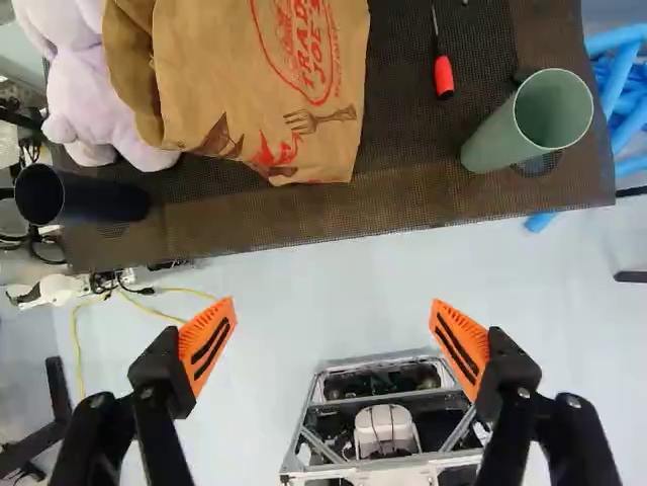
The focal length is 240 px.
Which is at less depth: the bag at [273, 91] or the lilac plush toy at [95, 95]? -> The closer one is the bag.
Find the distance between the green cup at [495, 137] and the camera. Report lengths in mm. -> The camera is 312 mm from the green cup at [495, 137].
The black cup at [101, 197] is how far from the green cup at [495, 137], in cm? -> It's about 59.6 cm.
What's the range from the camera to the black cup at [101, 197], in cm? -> I'd say 38.7 cm.
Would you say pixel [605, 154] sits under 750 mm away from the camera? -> Yes.
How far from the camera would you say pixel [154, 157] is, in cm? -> It's about 42.9 cm away.
